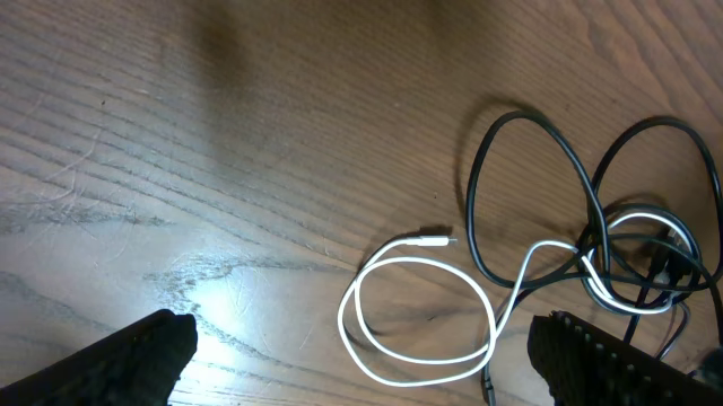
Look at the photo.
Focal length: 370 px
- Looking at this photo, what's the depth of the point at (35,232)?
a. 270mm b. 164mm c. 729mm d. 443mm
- b
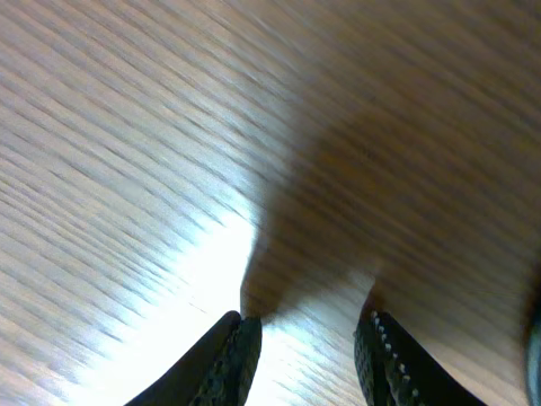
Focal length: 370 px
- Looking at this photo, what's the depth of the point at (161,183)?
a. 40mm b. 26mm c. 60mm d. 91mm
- d
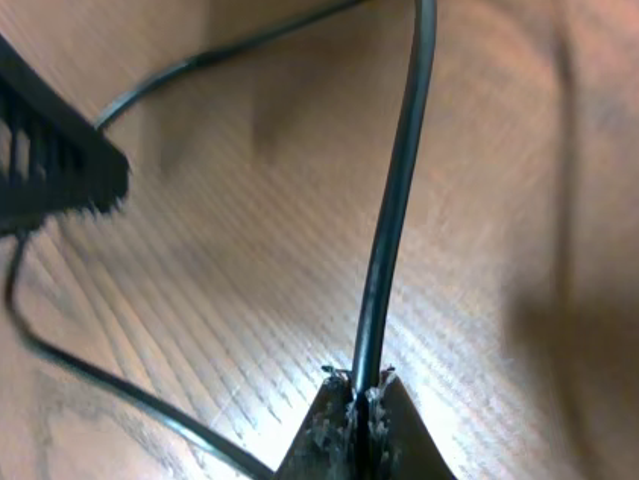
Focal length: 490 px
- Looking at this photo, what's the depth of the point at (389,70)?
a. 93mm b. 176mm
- b
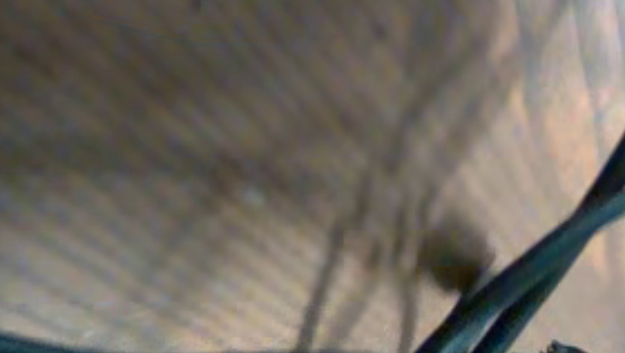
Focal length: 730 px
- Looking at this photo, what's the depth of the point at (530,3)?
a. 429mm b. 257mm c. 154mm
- c
